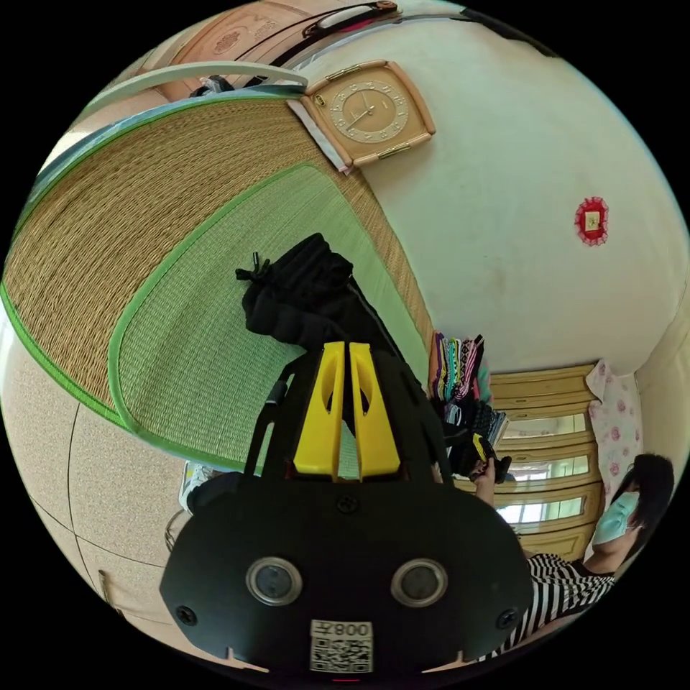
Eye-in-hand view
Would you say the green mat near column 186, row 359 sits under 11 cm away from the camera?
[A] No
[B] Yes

A

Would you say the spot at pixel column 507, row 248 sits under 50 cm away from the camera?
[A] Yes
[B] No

B

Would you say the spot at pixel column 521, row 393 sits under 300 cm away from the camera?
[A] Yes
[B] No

A

